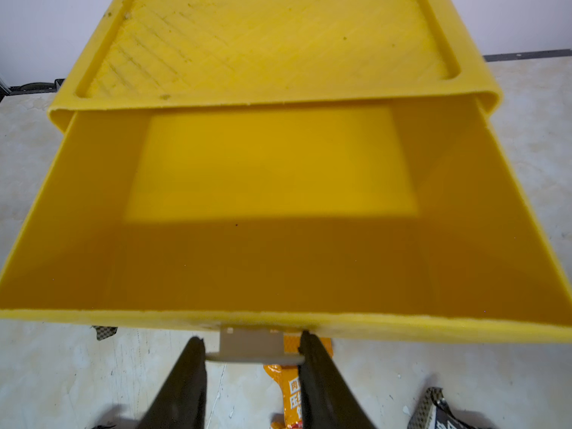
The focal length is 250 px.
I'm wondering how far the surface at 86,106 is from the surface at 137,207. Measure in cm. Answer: 6.7
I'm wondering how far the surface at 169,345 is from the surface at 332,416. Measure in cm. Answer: 25.4
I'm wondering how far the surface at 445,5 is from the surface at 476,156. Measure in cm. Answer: 7.1
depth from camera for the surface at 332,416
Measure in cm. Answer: 6.4
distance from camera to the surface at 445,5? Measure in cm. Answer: 12.7
